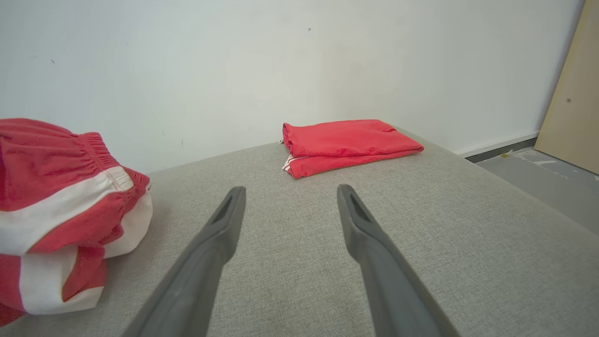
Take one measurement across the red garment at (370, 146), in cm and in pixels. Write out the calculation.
True size: about 20.0 cm
Endpoints: (290, 150), (421, 145)
Size in the image = sqrt((421 - 290)^2 + (150 - 145)^2) = 131 px
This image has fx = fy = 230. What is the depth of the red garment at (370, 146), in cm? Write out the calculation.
Distance from the camera = focal length * true size / size in the image = 230 * 20.0 / 131 = 35.1 cm
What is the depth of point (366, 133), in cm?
38.7
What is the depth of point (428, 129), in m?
0.724
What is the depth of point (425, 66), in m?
0.627
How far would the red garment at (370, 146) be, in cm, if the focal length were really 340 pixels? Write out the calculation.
Distance from the camera = focal length * true size / size in the image = 340 * 20.0 / 131 = 51.9 cm
